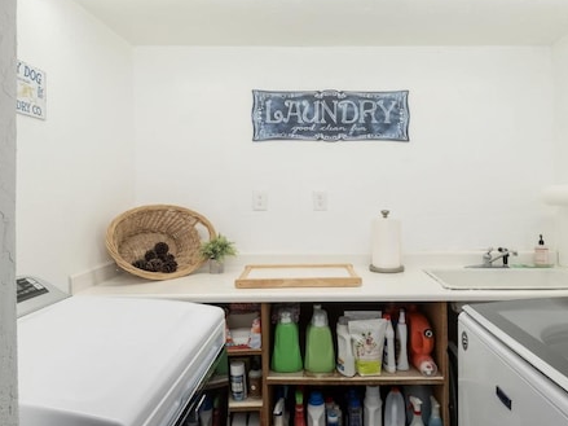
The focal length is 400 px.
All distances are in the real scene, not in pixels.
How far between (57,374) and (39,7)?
55.8 inches

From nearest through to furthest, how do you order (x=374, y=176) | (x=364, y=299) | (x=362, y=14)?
(x=364, y=299)
(x=362, y=14)
(x=374, y=176)

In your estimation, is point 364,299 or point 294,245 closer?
point 364,299

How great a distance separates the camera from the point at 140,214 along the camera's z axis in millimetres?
2003

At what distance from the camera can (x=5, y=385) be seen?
1.36 ft

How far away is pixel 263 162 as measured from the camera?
212 centimetres

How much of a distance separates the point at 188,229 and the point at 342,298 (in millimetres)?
928

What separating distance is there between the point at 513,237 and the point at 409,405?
104cm

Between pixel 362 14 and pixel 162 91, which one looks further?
pixel 162 91

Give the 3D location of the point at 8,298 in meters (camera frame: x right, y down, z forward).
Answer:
(-0.28, 0.09, 0.43)

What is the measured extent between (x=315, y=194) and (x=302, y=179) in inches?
4.2

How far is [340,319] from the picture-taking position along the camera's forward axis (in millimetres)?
1610

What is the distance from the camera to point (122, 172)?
6.74ft

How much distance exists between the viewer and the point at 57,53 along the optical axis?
1646 mm

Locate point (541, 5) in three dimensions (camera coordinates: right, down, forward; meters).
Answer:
(1.07, -0.86, 1.60)

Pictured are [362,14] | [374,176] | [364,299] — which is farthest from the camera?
[374,176]

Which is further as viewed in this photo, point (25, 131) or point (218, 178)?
point (218, 178)

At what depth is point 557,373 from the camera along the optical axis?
0.65 metres

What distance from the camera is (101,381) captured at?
25.2 inches

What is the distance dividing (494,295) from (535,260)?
716 millimetres

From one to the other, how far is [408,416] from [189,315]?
3.63 feet

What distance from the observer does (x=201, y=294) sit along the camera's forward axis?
4.95ft

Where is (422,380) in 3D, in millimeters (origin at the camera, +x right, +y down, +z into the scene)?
(541, 652, 1456)
